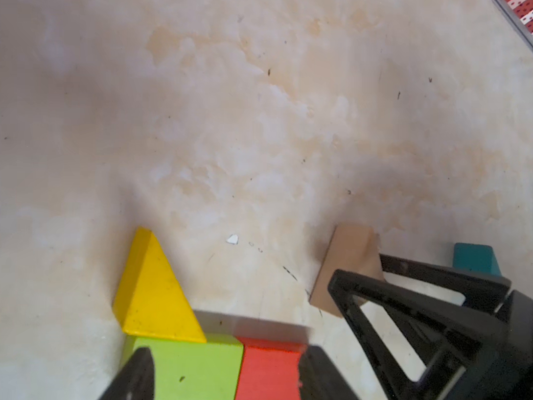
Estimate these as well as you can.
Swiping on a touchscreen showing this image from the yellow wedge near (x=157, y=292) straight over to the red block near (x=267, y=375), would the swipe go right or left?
right
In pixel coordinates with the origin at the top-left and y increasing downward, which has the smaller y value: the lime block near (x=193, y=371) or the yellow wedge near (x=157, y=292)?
the yellow wedge
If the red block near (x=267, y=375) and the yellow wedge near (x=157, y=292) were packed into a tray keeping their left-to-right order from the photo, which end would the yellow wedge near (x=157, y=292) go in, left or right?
left
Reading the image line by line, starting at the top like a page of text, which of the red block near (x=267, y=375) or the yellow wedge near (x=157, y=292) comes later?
the red block
